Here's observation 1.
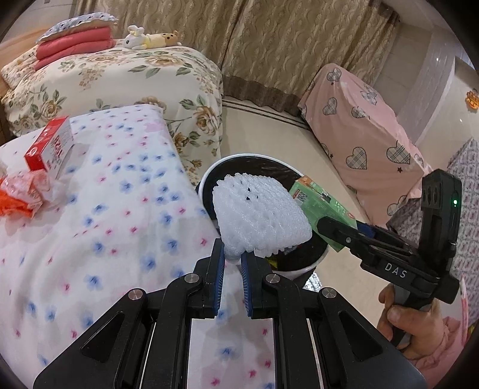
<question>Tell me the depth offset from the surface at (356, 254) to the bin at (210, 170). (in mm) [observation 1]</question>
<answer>The depth gap between the surface at (356, 254) and the farther bin at (210, 170) is 118 millimeters.</answer>
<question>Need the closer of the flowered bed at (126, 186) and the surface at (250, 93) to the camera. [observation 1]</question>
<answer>Looking at the flowered bed at (126, 186) and the surface at (250, 93), the camera sits closer to the flowered bed at (126, 186).</answer>
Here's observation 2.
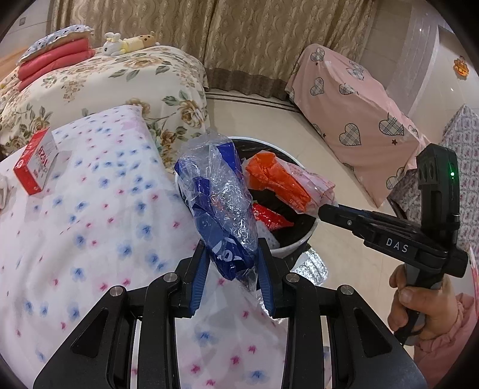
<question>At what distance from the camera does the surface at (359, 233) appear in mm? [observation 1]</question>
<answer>The distance between the camera and the surface at (359, 233) comes out to 133 millimeters.</answer>
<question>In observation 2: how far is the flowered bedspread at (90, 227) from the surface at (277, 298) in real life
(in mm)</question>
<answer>Going straight from the surface at (277, 298) to the flowered bedspread at (90, 227) covers 166 millimeters.</answer>
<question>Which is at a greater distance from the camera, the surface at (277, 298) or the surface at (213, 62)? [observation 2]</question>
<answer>Looking at the surface at (277, 298) and the surface at (213, 62), the one further back is the surface at (213, 62).</answer>
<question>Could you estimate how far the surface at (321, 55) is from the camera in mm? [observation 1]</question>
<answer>The depth of the surface at (321, 55) is 1337 millimeters.</answer>
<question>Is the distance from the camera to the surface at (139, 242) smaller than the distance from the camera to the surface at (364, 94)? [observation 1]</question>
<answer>yes</answer>
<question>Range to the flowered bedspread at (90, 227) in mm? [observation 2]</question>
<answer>From where the picture was taken, the flowered bedspread at (90, 227) is about 135 millimeters away.</answer>
